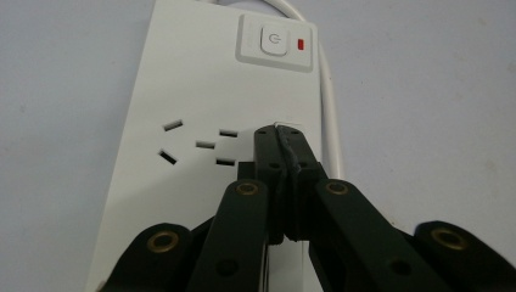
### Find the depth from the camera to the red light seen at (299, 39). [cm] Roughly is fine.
The red light seen at (299, 39) sits about 13 cm away.

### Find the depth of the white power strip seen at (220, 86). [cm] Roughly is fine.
The white power strip seen at (220, 86) sits about 12 cm away.

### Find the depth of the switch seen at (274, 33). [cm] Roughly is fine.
The switch seen at (274, 33) sits about 13 cm away.

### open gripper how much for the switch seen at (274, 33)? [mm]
13 mm or so.

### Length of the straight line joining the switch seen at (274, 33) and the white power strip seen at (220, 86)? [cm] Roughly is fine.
Roughly 4 cm in a straight line.

